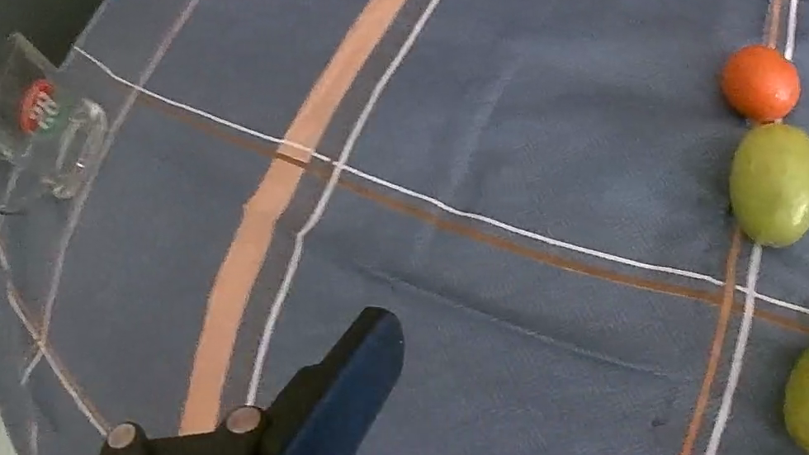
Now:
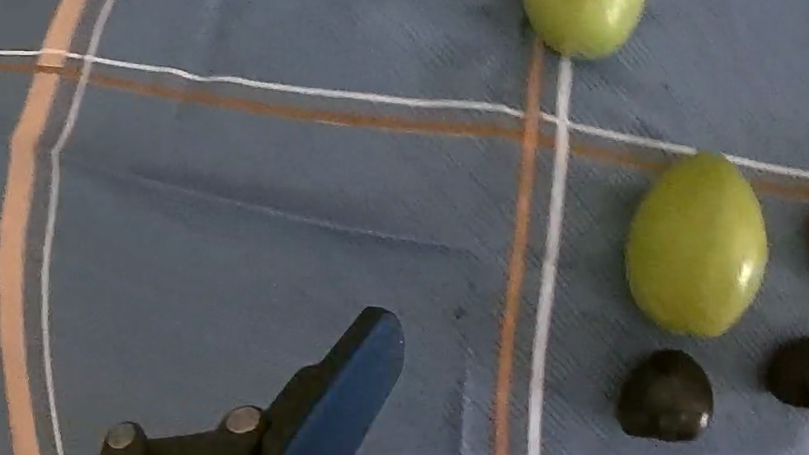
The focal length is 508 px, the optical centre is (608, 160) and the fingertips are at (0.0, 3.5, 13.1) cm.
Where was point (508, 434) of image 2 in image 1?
out of view
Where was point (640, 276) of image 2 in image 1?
[793, 409]
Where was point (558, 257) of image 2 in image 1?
[735, 390]
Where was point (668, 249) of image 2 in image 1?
out of view
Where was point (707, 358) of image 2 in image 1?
out of view
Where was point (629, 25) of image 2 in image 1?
[807, 225]
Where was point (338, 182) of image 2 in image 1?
[576, 315]
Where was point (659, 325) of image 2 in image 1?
[800, 446]
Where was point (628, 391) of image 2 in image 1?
out of view
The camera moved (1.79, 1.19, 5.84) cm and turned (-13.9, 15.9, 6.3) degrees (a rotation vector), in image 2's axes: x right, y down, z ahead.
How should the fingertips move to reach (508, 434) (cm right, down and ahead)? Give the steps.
In image 1: out of view, so can't triangulate
Depth ≈ 13.3 cm
Right of the camera ≈ -3.0 cm
Down from the camera ≈ 8.1 cm
From the fingertips = (right, down, depth) - fingertips = (-3.0, 8.1, 13.3) - (0.0, 3.5, 13.1) = (-3.0, 4.6, 0.2) cm
If I closed now, would that point be between the fingertips? no
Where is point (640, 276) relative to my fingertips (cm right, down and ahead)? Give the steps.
In image 1: (793, 409)
Lens distortion: too large to triangulate
Depth ≈ 13.3 cm
Right of the camera = (x - centre x) * depth / focal length = (640 - 608) * 13.3 / 508 = 0.8 cm
Down from the camera = (y - centre y) * depth / focal length = (276 - 160) * 13.3 / 508 = 3.0 cm
From the fingertips = (right, down, depth) - fingertips = (0.8, 3.0, 13.3) - (0.0, 3.5, 13.1) = (0.8, -0.5, 0.2) cm
If I closed now, would that point be between the fingertips? yes
